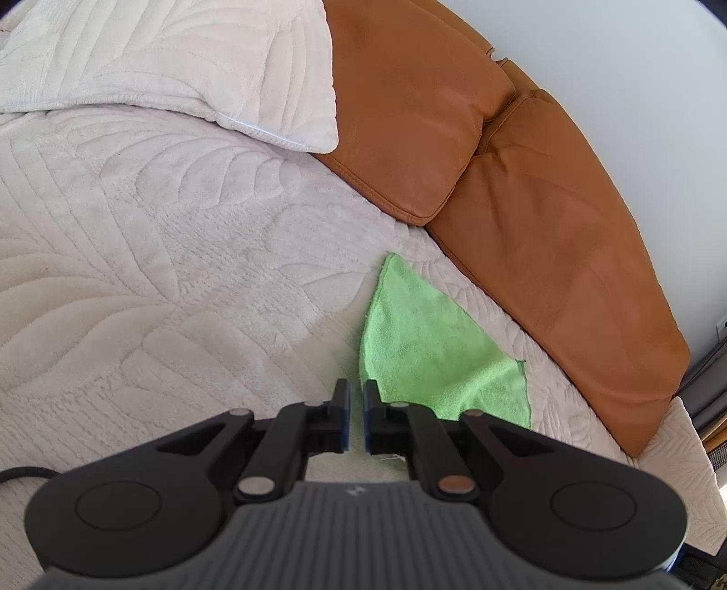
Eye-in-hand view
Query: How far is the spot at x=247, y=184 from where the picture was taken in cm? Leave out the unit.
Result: 27.9
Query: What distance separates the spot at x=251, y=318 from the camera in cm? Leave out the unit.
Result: 19.7
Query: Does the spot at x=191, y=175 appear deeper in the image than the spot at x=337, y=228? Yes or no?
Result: no
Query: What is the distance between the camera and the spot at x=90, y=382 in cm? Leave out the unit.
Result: 11.0
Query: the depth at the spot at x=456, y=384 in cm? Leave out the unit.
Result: 28.6
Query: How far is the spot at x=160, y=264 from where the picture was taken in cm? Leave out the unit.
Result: 17.8
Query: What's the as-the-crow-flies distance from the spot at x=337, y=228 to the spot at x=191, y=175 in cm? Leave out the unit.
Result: 15.1
